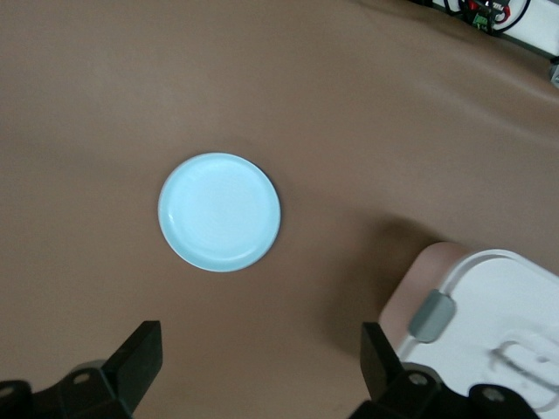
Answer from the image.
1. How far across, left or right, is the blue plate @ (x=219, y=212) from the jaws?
Left 8.9 cm
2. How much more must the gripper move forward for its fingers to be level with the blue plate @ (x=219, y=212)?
Roughly 37.4 cm
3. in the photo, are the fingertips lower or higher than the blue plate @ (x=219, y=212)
Lower
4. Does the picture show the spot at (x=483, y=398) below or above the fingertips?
Below
